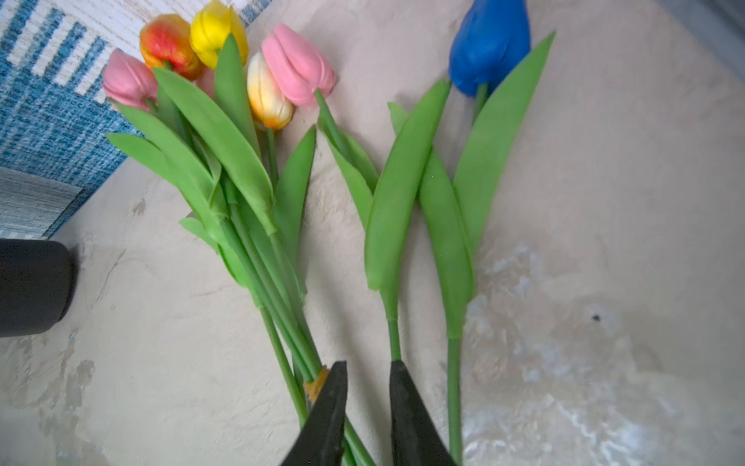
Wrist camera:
With y measured upward from the image's bottom edge, which of the loose flowers located at x=241, y=181 or the single pink tulip located at x=298, y=64 comes first when sorting by y descending?

the single pink tulip

If the loose flowers located at x=241, y=181 were shoved straight toward the blue tulip located at x=490, y=44, which way would it slide in the camera's view, right or left?

right

Suppose a straight sweep across the picture passes the blue tulip located at x=490, y=44 and then the single pink tulip located at x=298, y=64. Does it end on the left or right side?

left

With a dark bar growing down from the image's top, would the single pink tulip located at x=298, y=64 stay uncovered longer than the loose flowers located at x=241, y=181?

no

